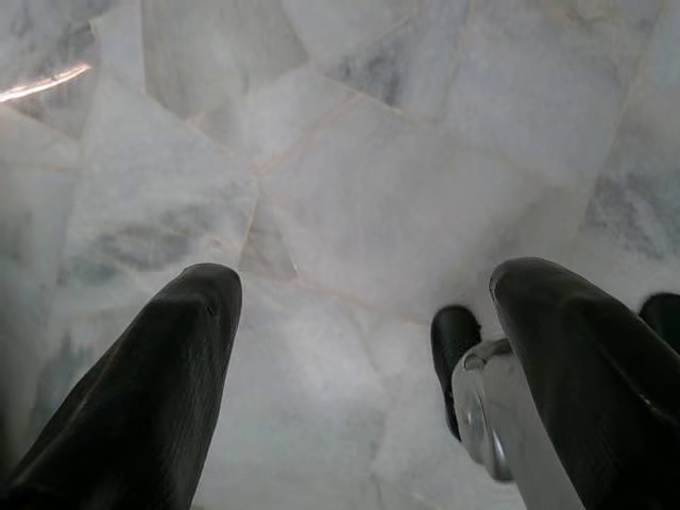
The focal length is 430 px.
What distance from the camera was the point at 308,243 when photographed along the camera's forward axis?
0.656 metres

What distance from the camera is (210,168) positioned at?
68.0 cm

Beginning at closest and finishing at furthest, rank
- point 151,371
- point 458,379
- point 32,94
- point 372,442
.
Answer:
point 151,371
point 458,379
point 372,442
point 32,94

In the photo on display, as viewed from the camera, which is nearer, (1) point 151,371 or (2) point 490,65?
(1) point 151,371

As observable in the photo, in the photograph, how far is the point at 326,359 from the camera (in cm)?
65.9

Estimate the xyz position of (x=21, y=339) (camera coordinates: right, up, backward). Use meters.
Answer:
(-0.599, -0.156, -0.798)

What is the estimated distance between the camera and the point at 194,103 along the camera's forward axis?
0.681 m

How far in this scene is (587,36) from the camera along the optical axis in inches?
23.04

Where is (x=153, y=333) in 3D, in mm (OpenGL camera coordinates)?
(-30, -12, -68)

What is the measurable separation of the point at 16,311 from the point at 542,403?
0.961 meters

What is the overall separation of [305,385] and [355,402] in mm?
81

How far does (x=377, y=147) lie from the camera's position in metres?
0.633

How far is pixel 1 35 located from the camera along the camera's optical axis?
2.468 ft

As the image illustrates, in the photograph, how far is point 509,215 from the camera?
1.993ft

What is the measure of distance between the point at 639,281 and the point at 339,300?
41.9 centimetres

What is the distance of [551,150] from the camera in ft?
1.958

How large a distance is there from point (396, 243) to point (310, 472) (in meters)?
0.383

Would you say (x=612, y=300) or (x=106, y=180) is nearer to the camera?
(x=612, y=300)

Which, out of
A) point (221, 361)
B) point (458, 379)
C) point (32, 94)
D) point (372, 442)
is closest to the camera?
point (221, 361)

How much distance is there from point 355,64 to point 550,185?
0.330m

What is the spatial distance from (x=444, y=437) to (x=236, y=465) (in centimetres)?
33.7

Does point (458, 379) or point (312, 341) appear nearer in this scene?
point (458, 379)

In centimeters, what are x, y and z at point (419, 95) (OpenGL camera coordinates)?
(10.9, 23.1, -62.0)
